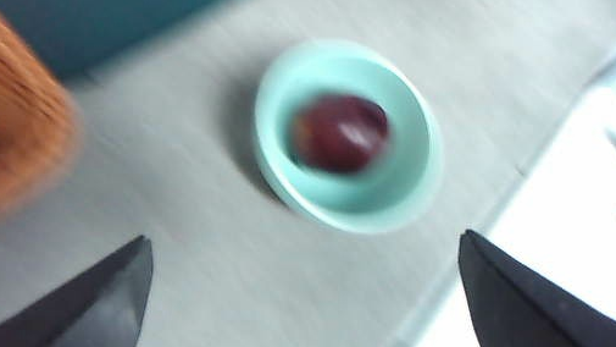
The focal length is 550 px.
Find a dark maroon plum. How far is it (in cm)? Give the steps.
Location: (338, 132)
Endpoints: (290, 133), (388, 133)
Span in pixels = 388 - 290 = 98 px
Real span ≈ 6.3 cm
Distance from the camera = focal length × real span / span in pixels = 550 × 6.3 / 98 = 35.4 cm
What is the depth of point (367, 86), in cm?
38.1
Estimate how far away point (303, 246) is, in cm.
35.9
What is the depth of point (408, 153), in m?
0.370
